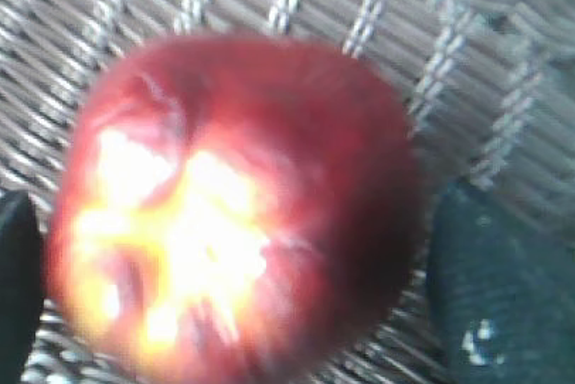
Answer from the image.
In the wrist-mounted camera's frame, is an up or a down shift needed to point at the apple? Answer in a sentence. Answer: For the fingers to point right at the apple, the wrist-cam view says move up.
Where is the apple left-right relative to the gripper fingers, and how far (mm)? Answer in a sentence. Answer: For the fingers to line up with the apple, the hand should shift 4 mm to the right.
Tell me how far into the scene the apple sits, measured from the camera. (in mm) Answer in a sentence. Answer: The apple has a depth from the camera of 92 mm.
